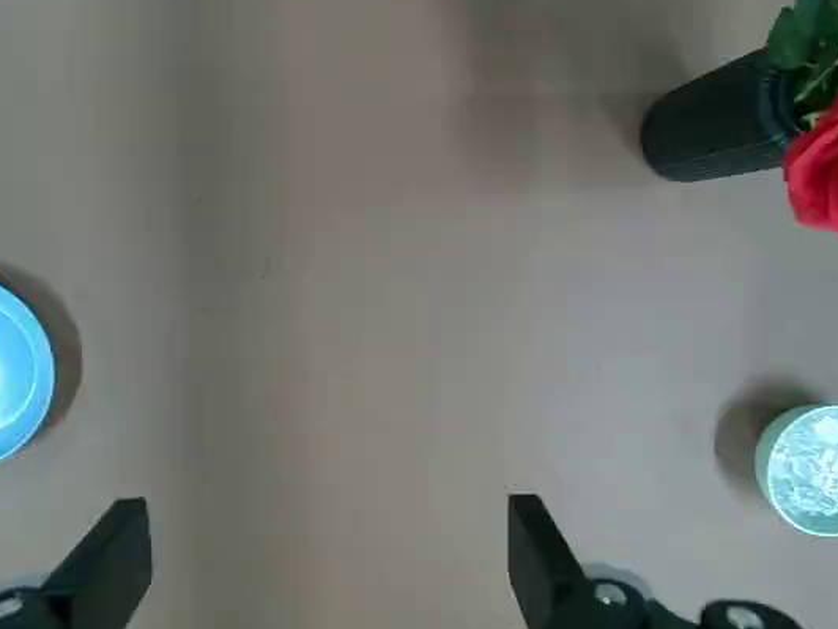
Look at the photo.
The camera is 0.635m above the table.
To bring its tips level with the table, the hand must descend 0.483m.
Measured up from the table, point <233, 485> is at 0.000m.
